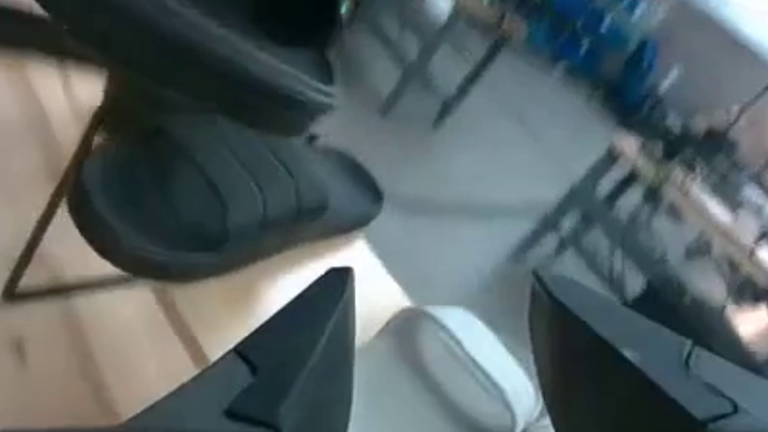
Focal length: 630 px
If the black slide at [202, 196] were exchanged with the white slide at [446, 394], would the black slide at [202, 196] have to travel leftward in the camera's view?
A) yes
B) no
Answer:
B) no
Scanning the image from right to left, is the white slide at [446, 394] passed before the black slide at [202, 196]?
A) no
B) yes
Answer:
B) yes
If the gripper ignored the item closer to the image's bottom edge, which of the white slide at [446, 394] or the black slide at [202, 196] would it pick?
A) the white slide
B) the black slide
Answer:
B) the black slide
